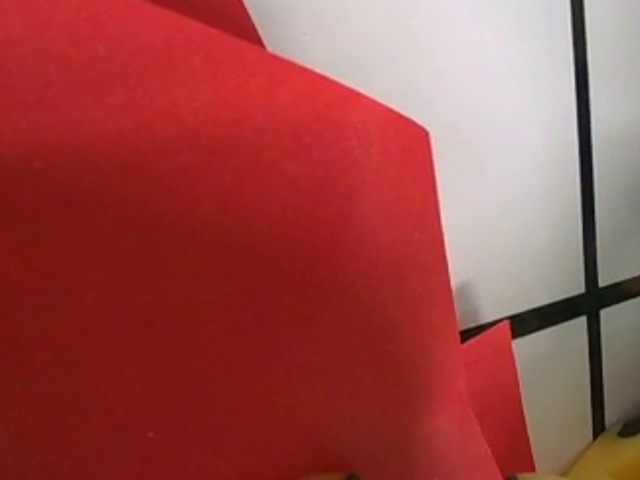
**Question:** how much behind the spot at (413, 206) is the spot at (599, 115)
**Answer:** Just about 0.030 m.

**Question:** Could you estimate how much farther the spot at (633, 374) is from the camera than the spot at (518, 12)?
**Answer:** About 0.023 m further away.

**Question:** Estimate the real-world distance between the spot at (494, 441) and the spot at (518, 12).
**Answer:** Estimated: 0.065 m.

